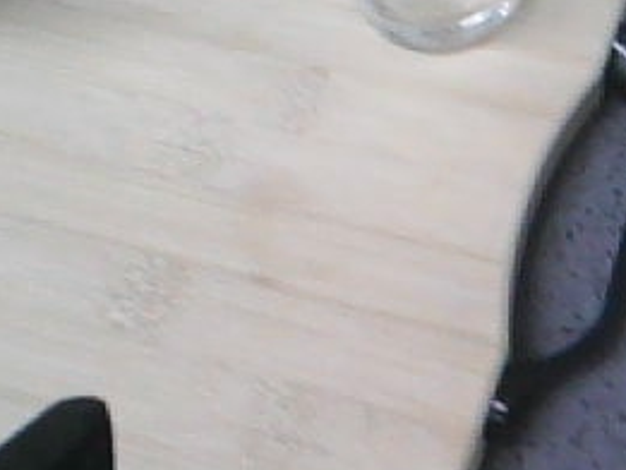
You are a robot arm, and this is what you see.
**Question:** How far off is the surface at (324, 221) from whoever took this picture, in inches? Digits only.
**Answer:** 10.9

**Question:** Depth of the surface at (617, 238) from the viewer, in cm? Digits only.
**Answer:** 27.8

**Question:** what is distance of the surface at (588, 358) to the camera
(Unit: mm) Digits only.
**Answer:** 258

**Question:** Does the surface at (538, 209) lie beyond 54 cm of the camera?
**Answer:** no

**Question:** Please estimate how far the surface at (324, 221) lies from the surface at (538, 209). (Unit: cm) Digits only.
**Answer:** 5.3

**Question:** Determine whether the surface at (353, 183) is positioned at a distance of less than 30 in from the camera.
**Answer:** yes

